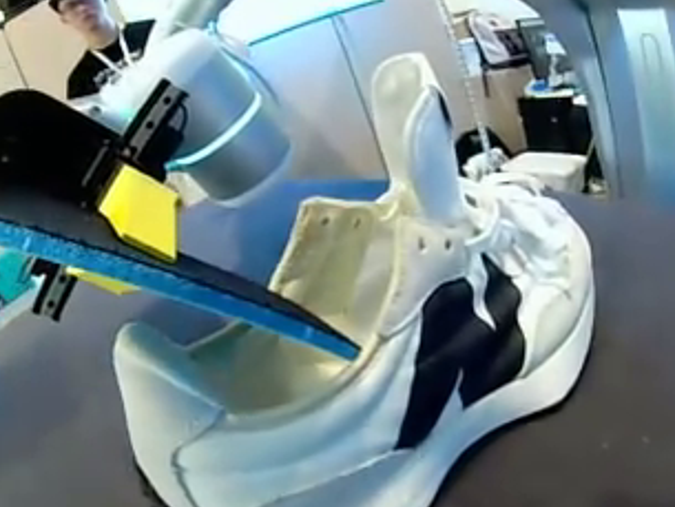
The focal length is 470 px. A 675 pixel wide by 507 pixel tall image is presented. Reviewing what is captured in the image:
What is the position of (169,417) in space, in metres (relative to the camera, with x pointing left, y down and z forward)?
(0.051, 0.048, 0.128)

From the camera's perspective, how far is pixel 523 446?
0.636 feet

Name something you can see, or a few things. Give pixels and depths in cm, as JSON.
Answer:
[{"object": "white shoe", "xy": [370, 375], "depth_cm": 14.9}]

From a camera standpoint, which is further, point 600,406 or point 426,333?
point 600,406

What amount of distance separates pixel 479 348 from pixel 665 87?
590 millimetres

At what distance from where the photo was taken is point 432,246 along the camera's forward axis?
17.3 cm

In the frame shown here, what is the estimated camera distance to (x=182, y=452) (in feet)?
0.419

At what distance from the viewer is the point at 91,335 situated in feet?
1.722

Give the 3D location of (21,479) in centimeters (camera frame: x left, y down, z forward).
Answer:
(26.4, 17.2, 28.9)

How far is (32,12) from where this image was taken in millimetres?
1691

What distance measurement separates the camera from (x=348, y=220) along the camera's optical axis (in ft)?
0.710

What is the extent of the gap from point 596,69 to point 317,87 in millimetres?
1971

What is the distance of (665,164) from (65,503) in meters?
0.808

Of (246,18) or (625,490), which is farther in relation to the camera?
(246,18)

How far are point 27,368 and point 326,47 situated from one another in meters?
2.327

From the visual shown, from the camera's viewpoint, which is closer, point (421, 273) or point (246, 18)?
point (421, 273)

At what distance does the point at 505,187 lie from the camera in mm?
224

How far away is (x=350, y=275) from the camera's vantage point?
224mm
